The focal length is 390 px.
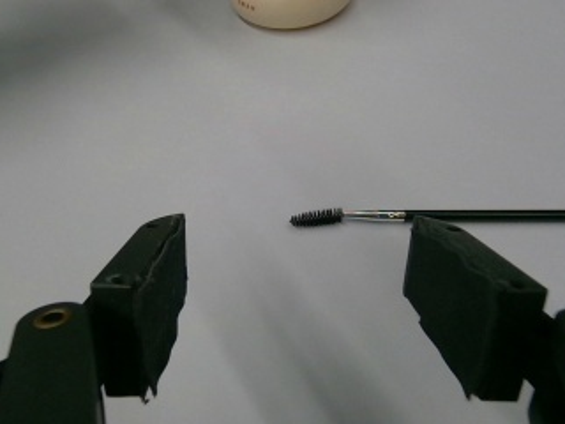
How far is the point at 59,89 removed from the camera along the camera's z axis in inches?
11.00

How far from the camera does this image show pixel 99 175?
0.747 feet

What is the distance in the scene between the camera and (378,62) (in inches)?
10.51

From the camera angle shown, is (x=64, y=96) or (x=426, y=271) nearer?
(x=426, y=271)

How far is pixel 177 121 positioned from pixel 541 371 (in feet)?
0.758

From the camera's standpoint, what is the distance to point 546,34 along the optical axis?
0.891 ft

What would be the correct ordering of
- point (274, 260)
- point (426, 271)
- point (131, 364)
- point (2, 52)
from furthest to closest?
point (2, 52) > point (274, 260) > point (426, 271) > point (131, 364)

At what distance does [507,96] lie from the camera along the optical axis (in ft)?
0.789

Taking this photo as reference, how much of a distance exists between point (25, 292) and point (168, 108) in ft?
0.465

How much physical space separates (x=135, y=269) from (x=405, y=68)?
0.244 meters

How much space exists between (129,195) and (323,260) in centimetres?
11.8

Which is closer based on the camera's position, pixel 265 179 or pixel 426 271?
pixel 426 271

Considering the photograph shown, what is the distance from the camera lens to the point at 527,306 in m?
0.069

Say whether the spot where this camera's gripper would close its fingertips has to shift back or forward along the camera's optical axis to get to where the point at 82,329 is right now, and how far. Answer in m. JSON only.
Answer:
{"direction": "back", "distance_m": 0.050}

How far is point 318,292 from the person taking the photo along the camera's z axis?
178 millimetres

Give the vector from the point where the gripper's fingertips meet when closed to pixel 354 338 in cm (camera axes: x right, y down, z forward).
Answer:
(2.8, 4.7, 5.3)

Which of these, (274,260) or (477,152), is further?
(477,152)

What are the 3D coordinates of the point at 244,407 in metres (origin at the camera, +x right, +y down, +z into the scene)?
(-0.015, 0.078, 0.153)

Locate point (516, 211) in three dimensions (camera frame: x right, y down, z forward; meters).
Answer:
(0.114, 0.000, 0.193)

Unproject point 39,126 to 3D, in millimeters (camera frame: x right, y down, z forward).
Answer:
(-170, -60, 258)

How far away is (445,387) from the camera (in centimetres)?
15.3

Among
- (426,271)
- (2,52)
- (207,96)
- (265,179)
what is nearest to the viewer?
(426,271)

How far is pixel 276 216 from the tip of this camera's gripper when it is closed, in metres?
0.090

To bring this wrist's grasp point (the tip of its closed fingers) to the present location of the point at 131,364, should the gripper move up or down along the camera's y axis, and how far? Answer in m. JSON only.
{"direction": "down", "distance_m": 0.022}

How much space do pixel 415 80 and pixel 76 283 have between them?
23.6 centimetres

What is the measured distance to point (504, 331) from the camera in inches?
2.79

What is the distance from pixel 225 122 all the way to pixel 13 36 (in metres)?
0.243
